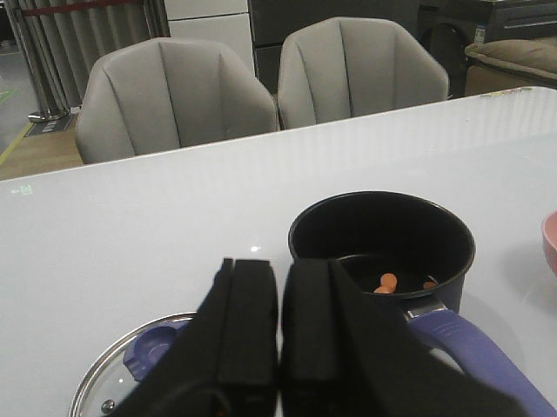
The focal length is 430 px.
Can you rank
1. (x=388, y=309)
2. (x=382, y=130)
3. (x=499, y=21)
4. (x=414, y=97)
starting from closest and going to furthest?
(x=388, y=309) → (x=382, y=130) → (x=414, y=97) → (x=499, y=21)

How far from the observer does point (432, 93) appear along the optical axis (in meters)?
1.189

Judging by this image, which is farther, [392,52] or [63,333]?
[392,52]

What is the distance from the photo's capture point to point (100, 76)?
1046mm

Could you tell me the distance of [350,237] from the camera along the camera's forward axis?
49.4cm

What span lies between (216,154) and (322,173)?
0.231 m

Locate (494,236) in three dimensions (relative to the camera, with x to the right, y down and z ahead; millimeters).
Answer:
(268, 59, 535)

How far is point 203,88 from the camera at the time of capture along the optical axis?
3.694 feet

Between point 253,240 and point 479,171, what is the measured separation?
389mm

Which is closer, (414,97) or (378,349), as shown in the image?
(378,349)

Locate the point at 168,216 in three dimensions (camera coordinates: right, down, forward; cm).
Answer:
(-16.9, 4.2, 64.9)

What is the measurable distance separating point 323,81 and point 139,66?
494 millimetres

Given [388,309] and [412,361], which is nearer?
[412,361]

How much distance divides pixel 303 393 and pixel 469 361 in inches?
9.09

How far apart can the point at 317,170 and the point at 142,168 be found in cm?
33.2

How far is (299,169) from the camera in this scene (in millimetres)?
754

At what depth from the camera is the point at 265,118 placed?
3.607ft

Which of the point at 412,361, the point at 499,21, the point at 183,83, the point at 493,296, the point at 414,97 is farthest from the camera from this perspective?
the point at 499,21

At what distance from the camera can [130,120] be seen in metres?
1.082

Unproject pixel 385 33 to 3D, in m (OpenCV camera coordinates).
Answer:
(0.300, -0.443, 1.219)

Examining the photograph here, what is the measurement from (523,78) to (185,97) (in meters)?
1.304

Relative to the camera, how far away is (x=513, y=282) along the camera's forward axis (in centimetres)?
45.9

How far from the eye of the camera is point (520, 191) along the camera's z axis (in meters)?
0.628
